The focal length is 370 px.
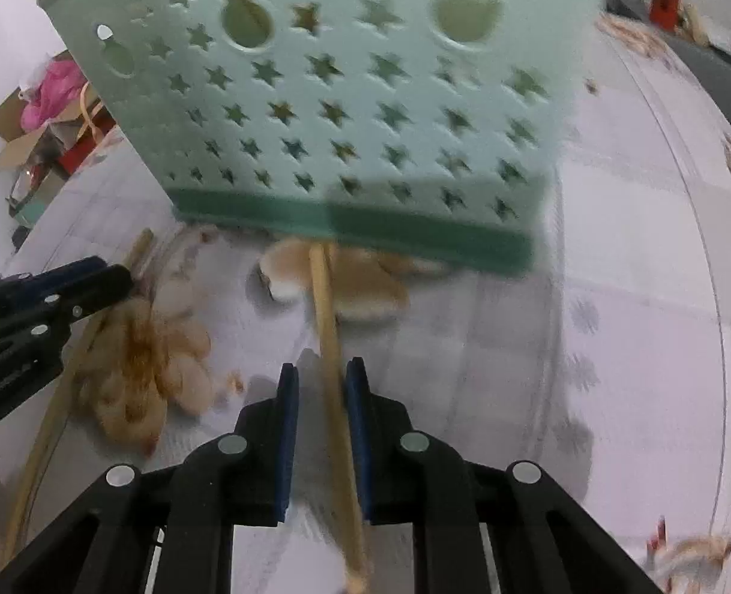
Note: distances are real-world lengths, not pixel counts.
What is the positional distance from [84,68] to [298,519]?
0.191m

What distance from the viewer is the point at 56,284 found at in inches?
4.85

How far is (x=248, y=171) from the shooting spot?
5.41 inches

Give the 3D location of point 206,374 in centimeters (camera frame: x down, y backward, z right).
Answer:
(3.2, -13.7, -6.3)

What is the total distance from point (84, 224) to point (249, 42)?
7.63 inches

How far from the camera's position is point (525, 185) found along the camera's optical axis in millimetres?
107

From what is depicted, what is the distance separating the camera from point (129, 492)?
56 millimetres

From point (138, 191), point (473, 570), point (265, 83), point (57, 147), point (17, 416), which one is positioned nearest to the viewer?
point (473, 570)

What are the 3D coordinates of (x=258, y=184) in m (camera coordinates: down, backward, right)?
(-0.047, -0.143, -0.043)

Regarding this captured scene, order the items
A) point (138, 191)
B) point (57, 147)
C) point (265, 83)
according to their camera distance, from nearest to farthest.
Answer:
1. point (265, 83)
2. point (138, 191)
3. point (57, 147)

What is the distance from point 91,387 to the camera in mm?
137

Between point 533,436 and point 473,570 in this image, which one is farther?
point 533,436

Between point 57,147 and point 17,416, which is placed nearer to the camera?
point 17,416

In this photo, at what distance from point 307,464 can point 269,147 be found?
0.114 m

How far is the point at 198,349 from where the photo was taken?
14.3 cm

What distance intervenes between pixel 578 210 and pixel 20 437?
31.4 centimetres

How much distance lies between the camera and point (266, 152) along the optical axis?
12.6 cm

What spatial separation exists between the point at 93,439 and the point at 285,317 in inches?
4.24

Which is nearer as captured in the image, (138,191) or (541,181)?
(541,181)

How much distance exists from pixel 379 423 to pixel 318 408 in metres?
0.043

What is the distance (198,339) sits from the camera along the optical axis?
145 mm

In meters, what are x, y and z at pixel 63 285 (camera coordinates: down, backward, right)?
(-0.004, -0.123, -0.132)

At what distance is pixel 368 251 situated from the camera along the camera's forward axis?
6.18 inches
